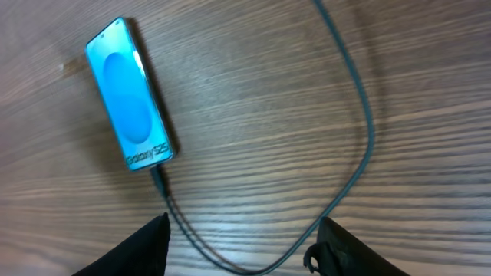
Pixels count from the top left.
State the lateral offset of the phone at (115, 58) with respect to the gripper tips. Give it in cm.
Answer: Left 12.8 centimeters.
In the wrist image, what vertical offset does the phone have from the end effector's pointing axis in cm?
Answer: Up 4.1 centimeters.
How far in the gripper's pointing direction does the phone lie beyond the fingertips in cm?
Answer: 18.3 centimeters.
